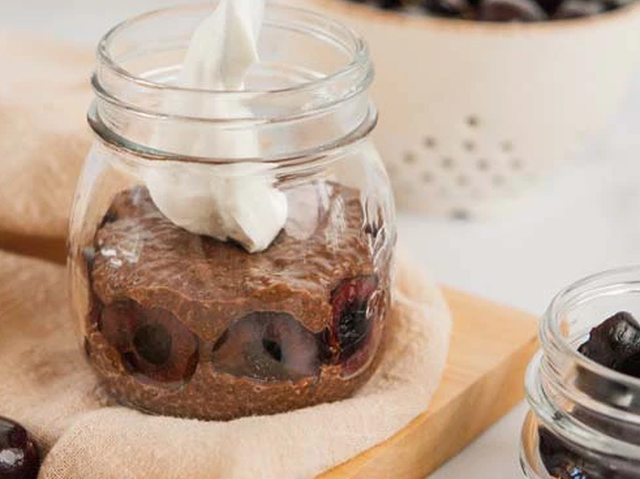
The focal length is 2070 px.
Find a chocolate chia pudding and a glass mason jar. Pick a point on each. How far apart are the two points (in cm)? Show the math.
Chocolate chia pudding: at (237, 307), depth: about 47.6 cm
Glass mason jar: at (205, 272), depth: about 48.1 cm
Difference across the image: about 1.1 cm
Depth difference = 48.1 - 47.6 = 0.5 cm
Total distance = sqrt(difference across the image^2 + depth difference^2) = sqrt(1.1^2 + 0.5^2) = 1.2 cm
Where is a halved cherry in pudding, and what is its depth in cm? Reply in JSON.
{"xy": [267, 348], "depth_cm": 48.2}
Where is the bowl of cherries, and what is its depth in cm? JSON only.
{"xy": [477, 39], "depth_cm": 61.6}
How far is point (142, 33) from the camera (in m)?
0.529
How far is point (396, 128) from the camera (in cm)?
63.5
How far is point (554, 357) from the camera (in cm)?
46.2
